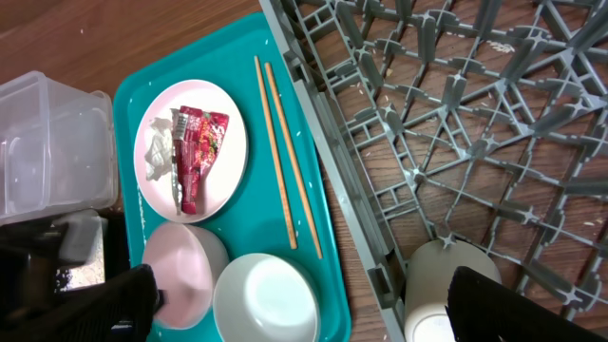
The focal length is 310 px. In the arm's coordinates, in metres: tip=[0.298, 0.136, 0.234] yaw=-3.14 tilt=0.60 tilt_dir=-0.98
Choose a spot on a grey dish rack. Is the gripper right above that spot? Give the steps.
Grey dish rack: at (573, 51)
Where the gripper would land: (378, 223)
Error right in the picture ≈ 0.154 m
Error up in the picture ≈ 0.144 m
Picture right, in the arm's axes = (cos(yaw), sin(yaw)) = (cos(-3.14), sin(-3.14)) = (-1.000, -0.002)
Picture up, in the arm's axes = (-sin(yaw), cos(yaw)) = (0.002, -1.000)
Move = error right * picture right + error up * picture up = 0.154 * (-1.000, -0.002) + 0.144 * (0.002, -1.000) = (-0.154, -0.144) m
Goal = tip + move = (0.298, 0.136) + (-0.154, -0.144) = (0.144, -0.008) m
Distance to move = sqrt((-0.154)^2 + (-0.144)^2) = 0.211 m
Lined up (within 0.02 m)? 0.211 >= 0.02, so no
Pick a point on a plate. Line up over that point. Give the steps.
Plate: at (193, 93)
Where the gripper would land: (378, 223)
Error right in the picture ≈ -0.252 m
Error up in the picture ≈ 0.157 m
Picture right, in the arm's axes = (cos(yaw), sin(yaw)) = (cos(-3.14), sin(-3.14)) = (-1.000, -0.002)
Picture up, in the arm's axes = (-sin(yaw), cos(yaw)) = (0.002, -1.000)
Move = error right * picture right + error up * picture up = -0.252 * (-1.000, -0.002) + 0.157 * (0.002, -1.000) = (0.252, -0.156) m
Goal = tip + move = (0.298, 0.136) + (0.252, -0.156) = (0.550, -0.020) m
Distance to move = sqrt(0.252^2 + (-0.156)^2) = 0.296 m
Lined up already (within 0.02 m)? 0.296 >= 0.02, so no
